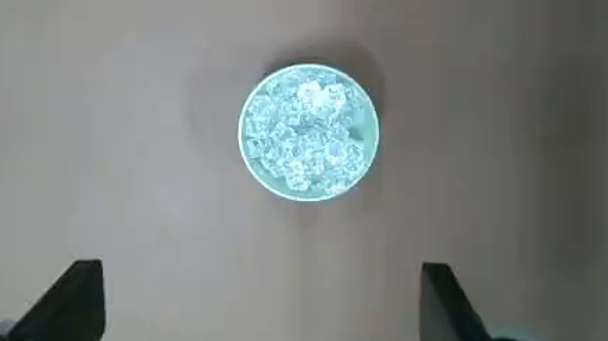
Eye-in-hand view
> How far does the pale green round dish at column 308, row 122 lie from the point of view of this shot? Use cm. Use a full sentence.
The range from the camera to the pale green round dish is 52.9 cm.
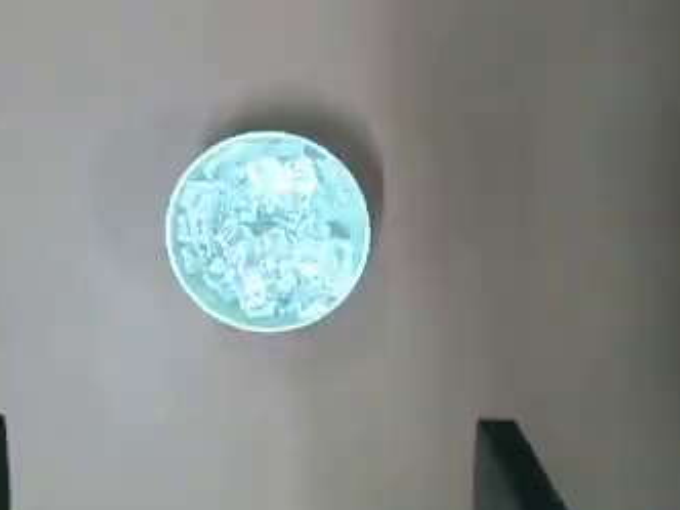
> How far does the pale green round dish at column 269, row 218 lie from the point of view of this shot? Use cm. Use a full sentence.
The range from the camera to the pale green round dish is 53.7 cm.
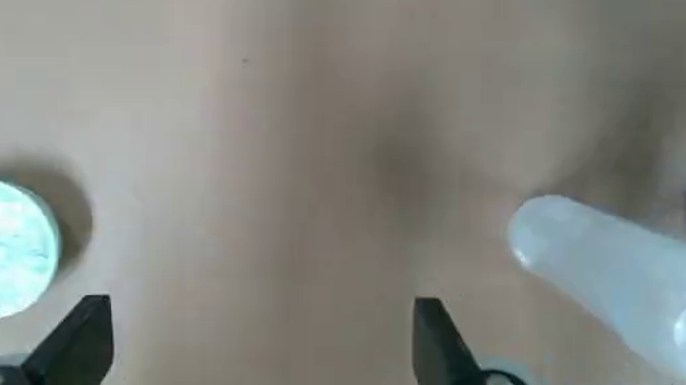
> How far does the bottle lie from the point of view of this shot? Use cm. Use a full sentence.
The range from the camera to the bottle is 35.4 cm.
